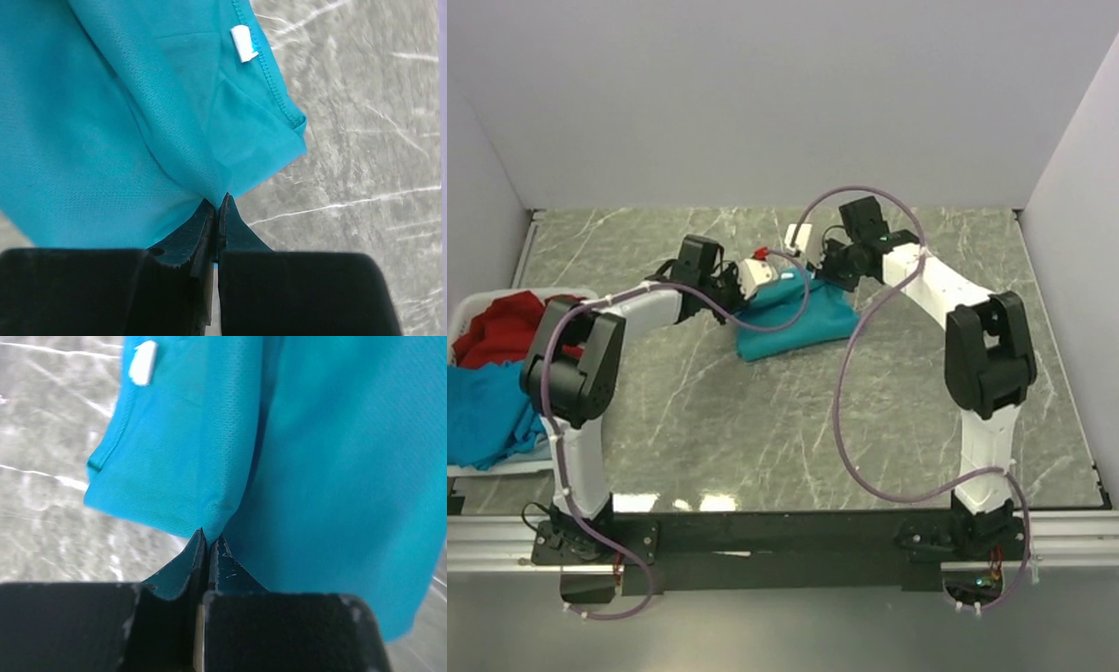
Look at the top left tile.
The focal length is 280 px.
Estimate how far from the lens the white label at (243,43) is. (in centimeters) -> 20.6 cm.
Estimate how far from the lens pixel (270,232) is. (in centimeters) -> 26.4 cm.
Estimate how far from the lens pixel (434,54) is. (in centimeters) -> 27.8 cm.
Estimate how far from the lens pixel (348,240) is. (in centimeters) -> 30.1 cm.
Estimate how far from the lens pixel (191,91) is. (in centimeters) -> 20.3 cm.
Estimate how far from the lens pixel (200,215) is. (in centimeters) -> 11.0 cm.
